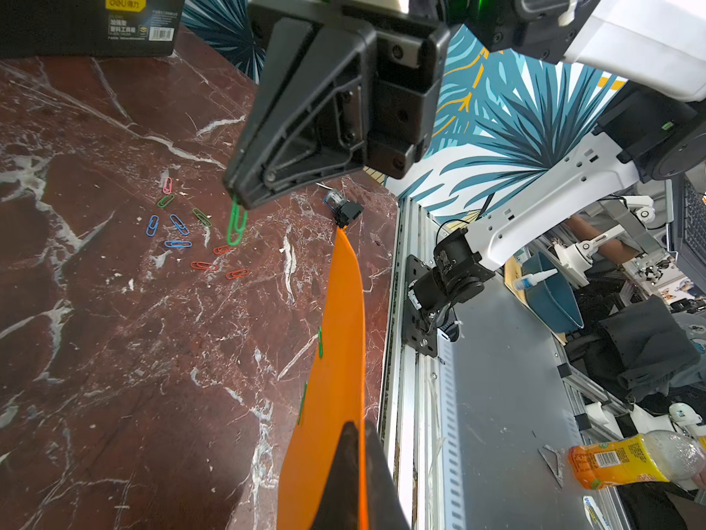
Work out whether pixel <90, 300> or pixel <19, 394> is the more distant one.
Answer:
Looks like pixel <90, 300>.
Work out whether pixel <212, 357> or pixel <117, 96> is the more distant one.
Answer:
Looks like pixel <117, 96>.
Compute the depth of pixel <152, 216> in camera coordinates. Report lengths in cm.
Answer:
Depth: 34.1 cm.
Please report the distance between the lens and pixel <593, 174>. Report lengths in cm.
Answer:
Looks like 34.2 cm.
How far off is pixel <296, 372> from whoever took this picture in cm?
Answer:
Estimated at 34.5 cm.
